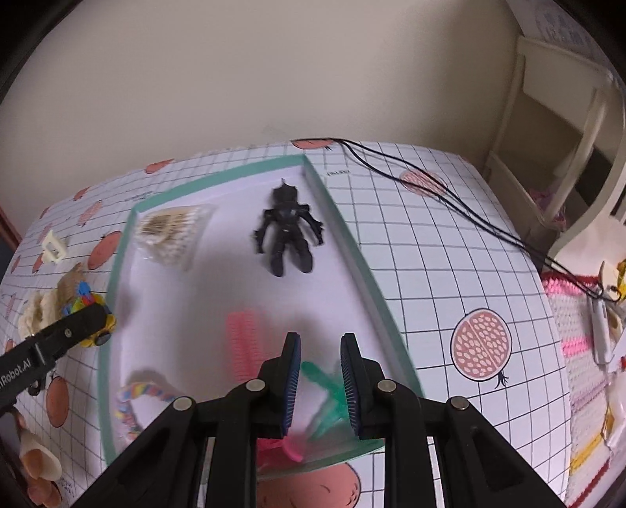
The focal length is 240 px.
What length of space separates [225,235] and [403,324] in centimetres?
18.3

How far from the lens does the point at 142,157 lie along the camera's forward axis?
384 mm

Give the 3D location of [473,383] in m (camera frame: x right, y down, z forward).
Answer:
(0.121, 0.094, 0.133)

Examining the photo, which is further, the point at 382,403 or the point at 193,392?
the point at 193,392

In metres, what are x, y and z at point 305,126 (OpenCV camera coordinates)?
(-0.014, -0.220, 0.378)

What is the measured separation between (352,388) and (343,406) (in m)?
0.07

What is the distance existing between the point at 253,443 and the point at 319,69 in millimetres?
430

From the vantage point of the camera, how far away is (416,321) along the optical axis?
0.558 ft

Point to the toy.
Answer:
[83,298]

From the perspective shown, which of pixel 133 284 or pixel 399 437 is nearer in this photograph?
pixel 399 437

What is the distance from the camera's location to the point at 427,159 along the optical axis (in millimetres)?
322

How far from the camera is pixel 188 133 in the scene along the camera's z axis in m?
0.37

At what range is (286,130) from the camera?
0.38 metres

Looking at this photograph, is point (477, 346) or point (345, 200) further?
point (345, 200)

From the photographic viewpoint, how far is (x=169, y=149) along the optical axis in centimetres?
38.3

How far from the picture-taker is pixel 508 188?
0.31m

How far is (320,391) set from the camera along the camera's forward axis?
5.53 inches

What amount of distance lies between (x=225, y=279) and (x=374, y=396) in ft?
0.54
